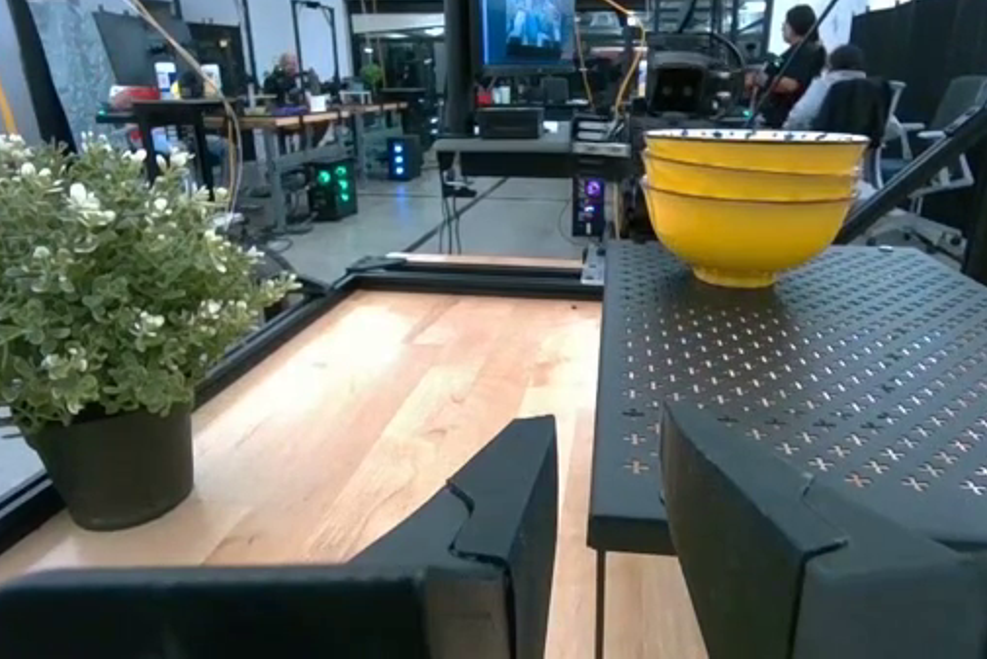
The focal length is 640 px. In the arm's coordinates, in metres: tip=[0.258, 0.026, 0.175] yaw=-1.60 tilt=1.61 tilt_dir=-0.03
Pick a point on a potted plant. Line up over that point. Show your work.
Potted plant: at (88, 296)
Where the gripper would land: below the picture
Gap right in the picture: about -0.221 m
Gap up in the picture: about 0.178 m
Picture right, in the arm's axes = (cos(yaw), sin(yaw)) = (cos(-1.60), sin(-1.60)) = (-0.029, -1.000)
Picture up, in the arm's axes = (-sin(yaw), cos(yaw)) = (1.000, -0.029)
Move = gap right * picture right + gap up * picture up = -0.221 * (-0.029, -1.000) + 0.178 * (1.000, -0.029) = (0.184, 0.216) m
Goal = tip + move = (0.258, 0.026) + (0.184, 0.216) = (0.442, 0.242) m
Distance to move = sqrt(0.184^2 + 0.216^2) = 0.284 m
Lined up already (within 0.02 m)? 0.284 >= 0.02, so no
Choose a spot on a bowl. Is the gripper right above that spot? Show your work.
Bowl: at (743, 239)
Where the gripper would land: below the picture
Gap right in the picture: about 0.092 m
Gap up in the picture: about 0.225 m
Picture right, in the arm's axes = (cos(yaw), sin(yaw)) = (cos(-1.60), sin(-1.60)) = (-0.029, -1.000)
Picture up, in the arm's axes = (-sin(yaw), cos(yaw)) = (1.000, -0.029)
Move = gap right * picture right + gap up * picture up = 0.092 * (-0.029, -1.000) + 0.225 * (1.000, -0.029) = (0.222, -0.099) m
Goal = tip + move = (0.258, 0.026) + (0.222, -0.099) = (0.480, -0.073) m
Distance to move = sqrt(0.222^2 + (-0.099)^2) = 0.243 m
Lined up (within 0.02 m)? 0.243 >= 0.02, so no
